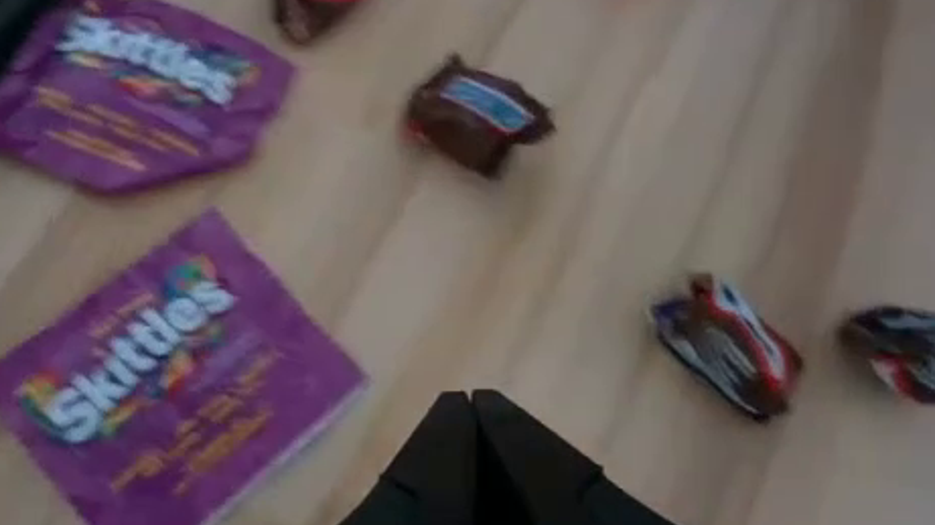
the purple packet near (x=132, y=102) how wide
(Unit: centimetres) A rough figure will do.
About 8cm
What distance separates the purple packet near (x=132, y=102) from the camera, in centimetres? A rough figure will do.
About 20cm
